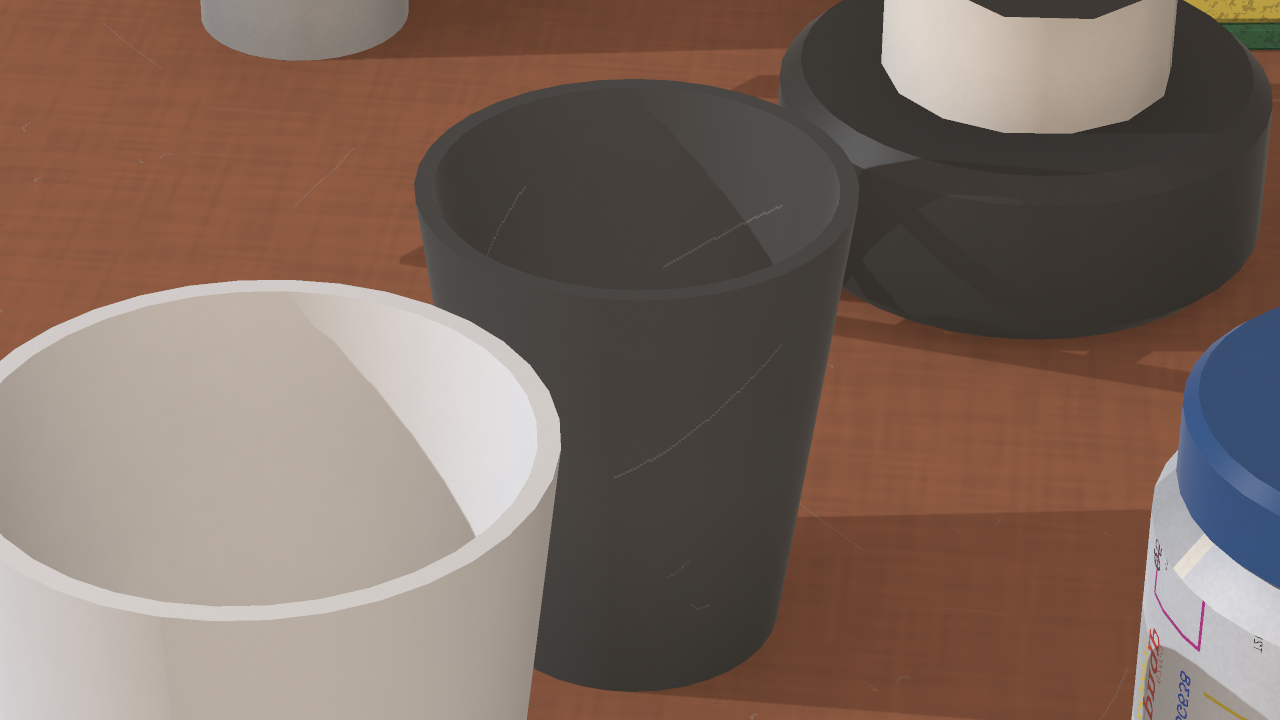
Q: Could you estimate how far the cup located at [653, 367] is from the camera?
A: 59.6 cm
Q: How far does the camera sit from the surface at [892, 239]?
A: 72.6 cm
Q: What is the distance between the camera and the surface at [475, 298]?
A: 60.0 cm
Q: Judging from the image, how far is the surface at [718, 330] from the cup located at [653, 367]?
A: 1.1 cm
